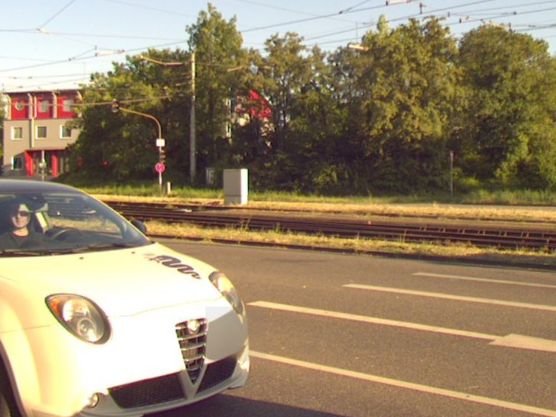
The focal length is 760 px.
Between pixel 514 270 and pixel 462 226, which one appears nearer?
pixel 514 270

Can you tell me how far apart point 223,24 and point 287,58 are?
9642 millimetres

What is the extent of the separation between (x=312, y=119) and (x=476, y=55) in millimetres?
16498

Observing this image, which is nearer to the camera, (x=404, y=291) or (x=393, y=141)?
(x=404, y=291)

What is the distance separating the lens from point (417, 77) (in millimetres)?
47192

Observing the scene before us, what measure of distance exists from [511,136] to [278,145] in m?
17.4

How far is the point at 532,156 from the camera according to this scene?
50.2m

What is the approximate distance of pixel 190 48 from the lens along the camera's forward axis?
206ft

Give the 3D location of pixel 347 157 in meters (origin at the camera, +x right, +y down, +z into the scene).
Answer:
(4.86, -3.46, 52.12)

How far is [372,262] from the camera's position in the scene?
512 inches

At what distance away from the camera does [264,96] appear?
5629cm

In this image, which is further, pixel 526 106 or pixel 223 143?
pixel 223 143

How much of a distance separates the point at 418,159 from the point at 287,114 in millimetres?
11517

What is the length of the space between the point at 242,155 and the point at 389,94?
56.8 feet

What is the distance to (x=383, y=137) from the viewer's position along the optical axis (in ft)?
152

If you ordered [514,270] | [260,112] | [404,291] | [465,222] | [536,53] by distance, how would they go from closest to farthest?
[404,291] < [514,270] < [465,222] < [536,53] < [260,112]

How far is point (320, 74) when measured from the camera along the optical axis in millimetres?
58053

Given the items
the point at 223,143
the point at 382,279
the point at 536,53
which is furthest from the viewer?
the point at 223,143

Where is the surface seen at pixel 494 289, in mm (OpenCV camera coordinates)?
(2802, 1011, 9859)

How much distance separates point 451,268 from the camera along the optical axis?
39.9ft

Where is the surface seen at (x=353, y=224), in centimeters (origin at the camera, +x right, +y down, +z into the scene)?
(231, 48, 2312)

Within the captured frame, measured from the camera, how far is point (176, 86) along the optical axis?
64.4 meters

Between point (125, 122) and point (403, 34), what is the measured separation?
2822 centimetres
